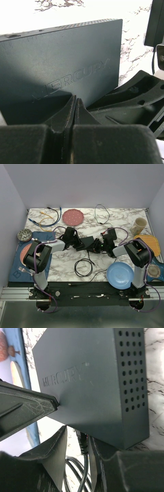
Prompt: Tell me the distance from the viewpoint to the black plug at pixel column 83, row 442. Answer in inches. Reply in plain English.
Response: The black plug at pixel column 83, row 442 sits about 5.6 in away.

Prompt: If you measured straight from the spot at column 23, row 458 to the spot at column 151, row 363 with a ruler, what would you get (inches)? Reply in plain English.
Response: Estimated: 3.4 in.

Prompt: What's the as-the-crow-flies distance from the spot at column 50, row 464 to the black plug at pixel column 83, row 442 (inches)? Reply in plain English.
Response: About 3.0 in, straight-line.

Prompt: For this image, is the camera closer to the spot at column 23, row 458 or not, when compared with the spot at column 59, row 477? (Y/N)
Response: Y

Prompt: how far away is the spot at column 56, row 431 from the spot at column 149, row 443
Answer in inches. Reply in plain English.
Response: Around 7.9 in.

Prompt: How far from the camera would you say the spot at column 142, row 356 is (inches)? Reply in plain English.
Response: 3.0 in, roughly.

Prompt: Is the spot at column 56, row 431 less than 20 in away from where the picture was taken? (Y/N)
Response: Y

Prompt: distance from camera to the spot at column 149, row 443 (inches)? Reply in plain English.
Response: Approximately 3.6 in.

